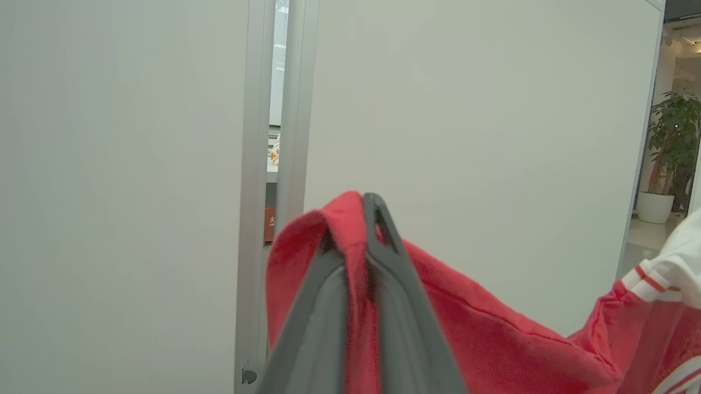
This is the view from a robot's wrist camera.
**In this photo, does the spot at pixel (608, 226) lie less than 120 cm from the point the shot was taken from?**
Yes

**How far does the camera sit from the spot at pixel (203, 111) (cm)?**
38.6 cm

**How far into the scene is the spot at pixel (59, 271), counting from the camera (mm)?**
342 mm

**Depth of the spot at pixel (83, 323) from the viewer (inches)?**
14.1 in

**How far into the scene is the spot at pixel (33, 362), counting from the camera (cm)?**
34.2 cm

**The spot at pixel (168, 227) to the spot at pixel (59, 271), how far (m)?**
0.113 m

